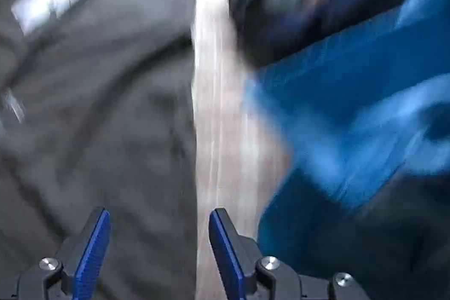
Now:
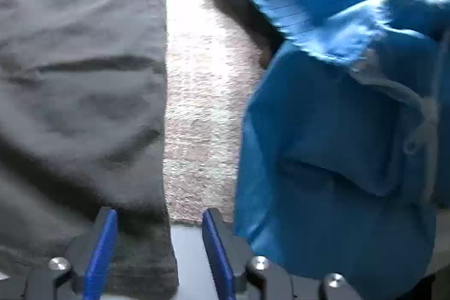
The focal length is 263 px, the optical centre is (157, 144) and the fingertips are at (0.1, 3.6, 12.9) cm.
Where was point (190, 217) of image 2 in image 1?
[212, 299]
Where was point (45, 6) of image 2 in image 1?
[79, 74]
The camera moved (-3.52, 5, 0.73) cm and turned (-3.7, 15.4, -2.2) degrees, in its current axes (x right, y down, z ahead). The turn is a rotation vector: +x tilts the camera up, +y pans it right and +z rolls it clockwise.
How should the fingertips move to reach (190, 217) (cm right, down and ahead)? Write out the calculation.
Match in image 1: (212, 299)
Lens distortion: too large to triangulate
Depth ≈ 18.1 cm
Right of the camera ≈ 2.3 cm
Down from the camera ≈ 5.2 cm
Offset = (right, down, depth) − fingertips = (2.3, 5.2, 18.1) − (0.1, 3.6, 12.9) = (2.2, 1.6, 5.2) cm
Would closing now pinch that exact spot? no
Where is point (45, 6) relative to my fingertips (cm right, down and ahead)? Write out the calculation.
Match in image 1: (79, 74)
Lens distortion: too large to triangulate
Depth ≈ 23.3 cm
Right of the camera ≈ -11.9 cm
Down from the camera ≈ -14.7 cm
Offset = (right, down, depth) − fingertips = (-11.9, -14.7, 23.3) − (0.1, 3.6, 12.9) = (-12.0, -18.3, 10.4) cm
Would closing now pinch that exact spot? no
